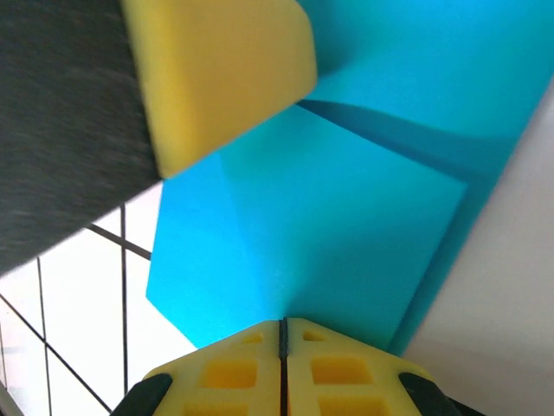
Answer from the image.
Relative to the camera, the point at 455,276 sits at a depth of 2.8 in.
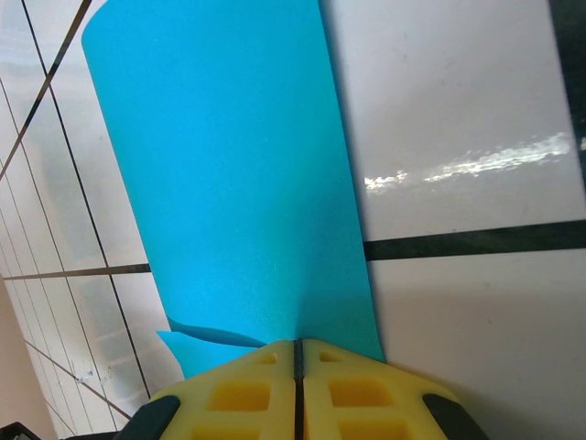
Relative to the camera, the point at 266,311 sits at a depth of 3.9 in.
